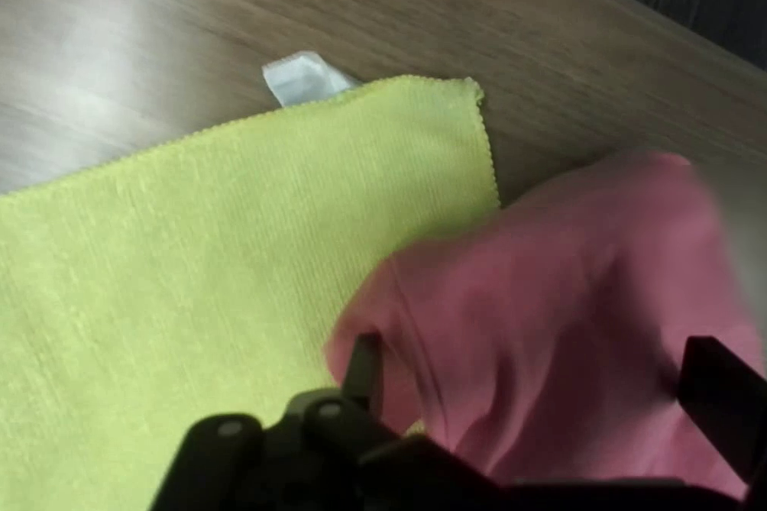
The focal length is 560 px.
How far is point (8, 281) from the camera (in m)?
0.171
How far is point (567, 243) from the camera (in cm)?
16.3
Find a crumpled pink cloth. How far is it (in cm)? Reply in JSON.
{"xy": [571, 305], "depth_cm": 16.3}
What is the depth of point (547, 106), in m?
0.206
